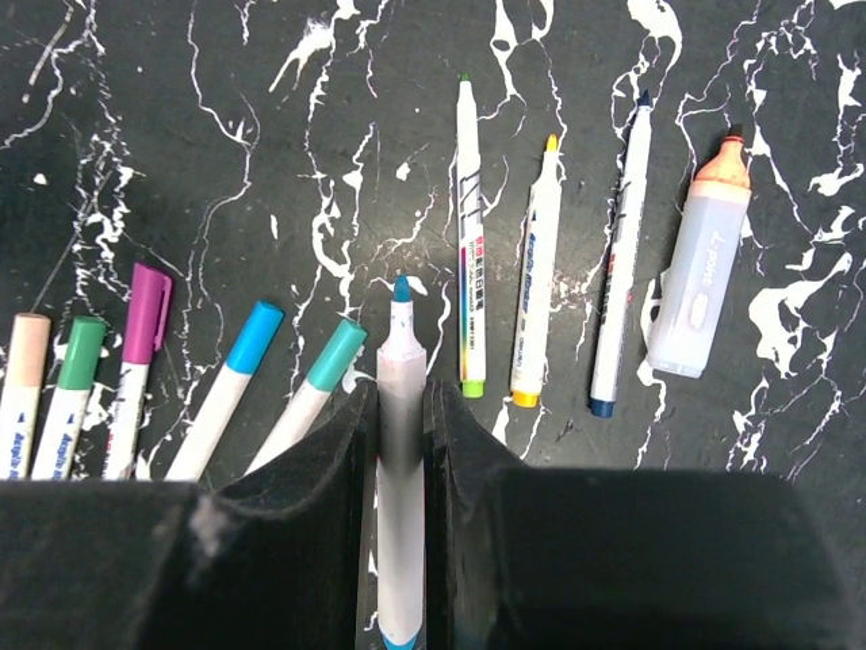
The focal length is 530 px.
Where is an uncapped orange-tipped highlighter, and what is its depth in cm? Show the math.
Location: (700, 278)
Edge pixels: (671, 372), (737, 131)
Span in the image = sqrt((737 - 671)^2 + (372 - 131)^2) = 250 px
Actual span ≈ 10.0 cm
Depth = focal length * actual span / span in the image = 530 * 10.0 / 250 = 21.2 cm
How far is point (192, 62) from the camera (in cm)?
22.0
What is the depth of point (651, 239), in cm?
22.5
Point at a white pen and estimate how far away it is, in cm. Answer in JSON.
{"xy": [401, 447], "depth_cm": 14.2}
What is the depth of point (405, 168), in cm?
22.3
